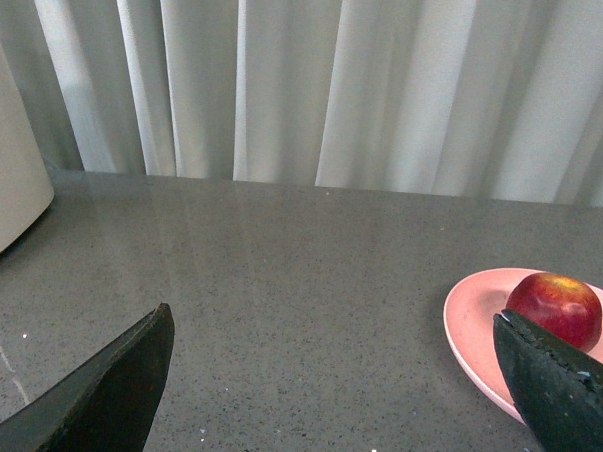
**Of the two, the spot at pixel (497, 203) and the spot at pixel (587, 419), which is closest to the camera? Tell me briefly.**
Pretty sure it's the spot at pixel (587, 419).

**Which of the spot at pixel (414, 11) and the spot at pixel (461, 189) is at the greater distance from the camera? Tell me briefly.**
My answer is the spot at pixel (461, 189).

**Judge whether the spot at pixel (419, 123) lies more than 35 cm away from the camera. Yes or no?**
yes

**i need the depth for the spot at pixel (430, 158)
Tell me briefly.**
It's roughly 68.0 cm from the lens.

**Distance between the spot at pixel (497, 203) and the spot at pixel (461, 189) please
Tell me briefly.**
I'd say 6.3 cm.

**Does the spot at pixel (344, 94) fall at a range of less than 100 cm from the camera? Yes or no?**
yes

